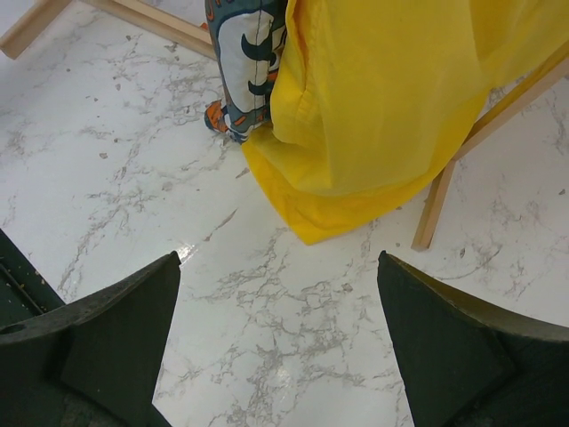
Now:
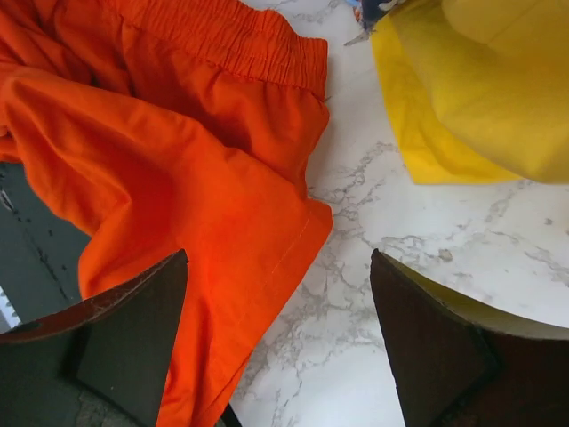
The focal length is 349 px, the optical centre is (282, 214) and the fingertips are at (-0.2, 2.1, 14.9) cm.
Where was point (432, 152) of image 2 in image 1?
[309, 221]
